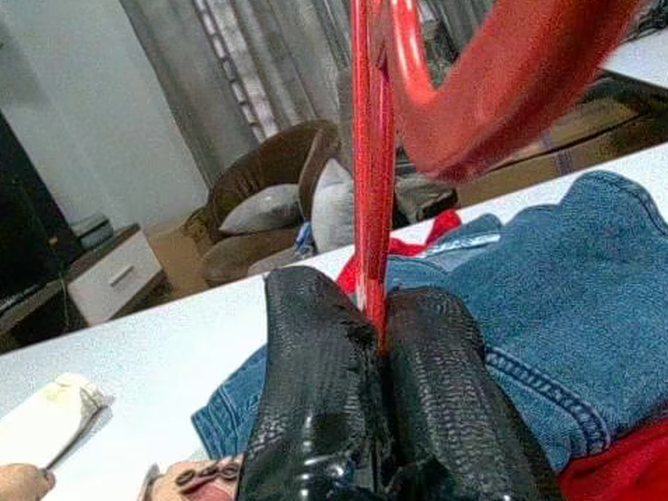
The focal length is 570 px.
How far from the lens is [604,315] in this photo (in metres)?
0.226

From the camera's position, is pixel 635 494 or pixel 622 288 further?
pixel 622 288

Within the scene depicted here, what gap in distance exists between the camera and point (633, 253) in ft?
0.839

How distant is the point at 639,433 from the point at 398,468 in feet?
0.534

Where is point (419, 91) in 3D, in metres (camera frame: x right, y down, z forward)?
(0.010, -0.018, 0.063)

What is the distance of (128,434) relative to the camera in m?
0.483

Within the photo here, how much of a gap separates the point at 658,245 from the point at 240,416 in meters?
0.259

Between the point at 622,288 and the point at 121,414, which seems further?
the point at 121,414

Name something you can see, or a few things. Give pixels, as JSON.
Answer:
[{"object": "red hanger", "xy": [369, 135]}]

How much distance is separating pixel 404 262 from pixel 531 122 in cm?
38.4

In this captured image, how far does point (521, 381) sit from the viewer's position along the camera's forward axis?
0.680 feet

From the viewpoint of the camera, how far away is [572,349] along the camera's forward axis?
21.5 centimetres

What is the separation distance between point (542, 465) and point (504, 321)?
183 millimetres

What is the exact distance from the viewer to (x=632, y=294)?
0.765 feet

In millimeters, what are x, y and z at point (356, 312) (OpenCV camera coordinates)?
(3, 10, 87)

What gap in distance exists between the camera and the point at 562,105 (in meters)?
0.044

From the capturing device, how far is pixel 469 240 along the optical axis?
0.491 m

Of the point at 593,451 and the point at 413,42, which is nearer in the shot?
the point at 413,42
